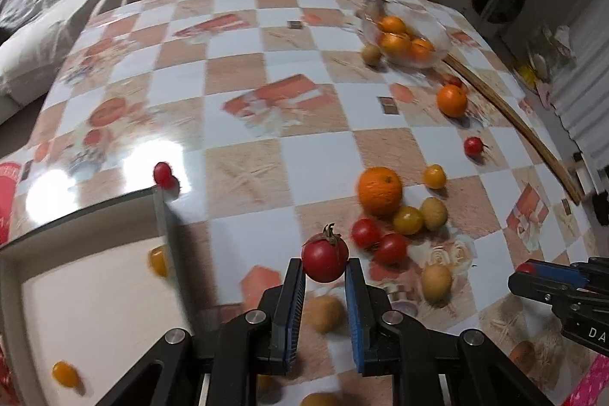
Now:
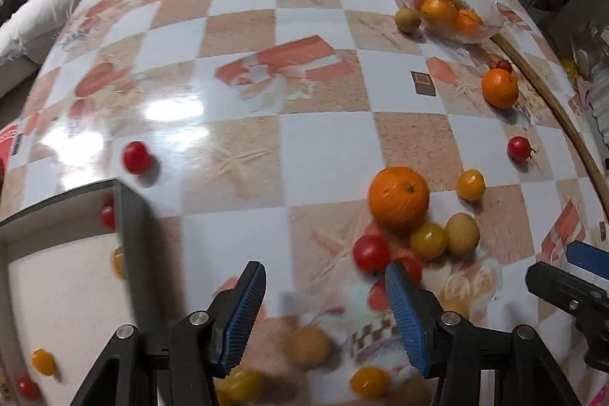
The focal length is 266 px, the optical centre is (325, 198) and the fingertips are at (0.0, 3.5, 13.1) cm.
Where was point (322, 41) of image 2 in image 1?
[305, 78]
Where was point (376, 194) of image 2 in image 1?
[362, 187]
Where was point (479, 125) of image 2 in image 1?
[438, 132]
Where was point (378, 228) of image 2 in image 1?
[367, 215]
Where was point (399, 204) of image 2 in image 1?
[381, 192]
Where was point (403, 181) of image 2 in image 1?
[381, 175]
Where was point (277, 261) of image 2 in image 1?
[292, 249]
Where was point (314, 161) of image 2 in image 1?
[311, 171]
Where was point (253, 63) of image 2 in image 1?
[252, 98]
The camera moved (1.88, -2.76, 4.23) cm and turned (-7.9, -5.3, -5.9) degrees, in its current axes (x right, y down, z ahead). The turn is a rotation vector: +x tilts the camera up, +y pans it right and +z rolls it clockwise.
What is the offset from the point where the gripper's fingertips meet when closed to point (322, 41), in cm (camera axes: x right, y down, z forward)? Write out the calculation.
Match in image 1: (305, 78)
Lens distortion: significant, but it mostly cancels in the depth
Without the rotation = (305, 78) rotated by (7.9, 5.3, 5.9) degrees = (344, 30)
Shift in x = 344 - 322 = 22 px
Pixels from centre = 344 - 325 = 19 px
Depth = (focal length × move right - pixels from centre × move ahead) / shift = (266 × 1.88 - 19 × 4.23) / 22 = (500.08 - 80.37) / 22 = 419.71 / 22 = 19.1 cm
Right of the camera ≈ -0.2 cm
Down from the camera ≈ -12.9 cm
Offset = (right, down, depth) - fingertips = (-0.2, -12.9, 19.1) - (0.0, 3.5, 13.1) = (-0.2, -16.4, 6.0) cm
Would the fingertips close on that exact spot? no
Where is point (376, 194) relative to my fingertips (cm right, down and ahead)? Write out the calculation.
Match in image 1: (362, 187)
Lens distortion: small
Without the rotation = (362, 187) rotated by (7.9, 5.3, 5.9) degrees = (391, 155)
Shift in y = 155 - 194 = -39 px
Pixels from centre = 155 - 198 = -43 px
Depth = (focal length × move down - pixels from centre × move ahead) / shift = (266 × (-2.76) - (-43) × 4.23) / (-39) = (-734.16 - (-181.89)) / (-39) = -552.27 / (-39) = 14.2 cm
Right of the camera = (x - centre x) × depth / focal length = (376 - 325) × 14.2 / 266 = 2.7 cm
Down from the camera = (y - centre y) × depth / focal length = (194 - 198) × 14.2 / 266 = -0.2 cm
Offset = (right, down, depth) - fingertips = (2.7, -0.2, 14.2) - (0.0, 3.5, 13.1) = (2.7, -3.7, 1.1) cm
Would the fingertips close on that exact spot? no
